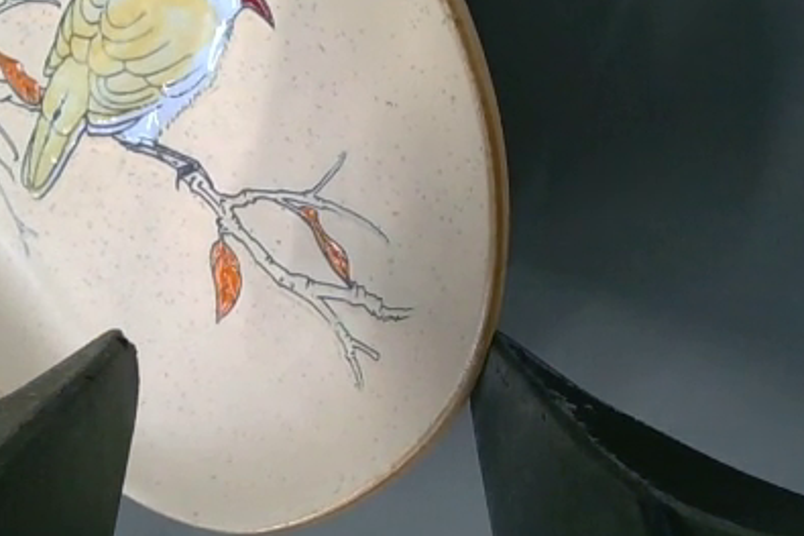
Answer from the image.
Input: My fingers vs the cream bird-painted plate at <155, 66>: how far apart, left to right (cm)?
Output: 3.3 cm left.
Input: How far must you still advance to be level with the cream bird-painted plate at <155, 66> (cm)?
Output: 6.4 cm.
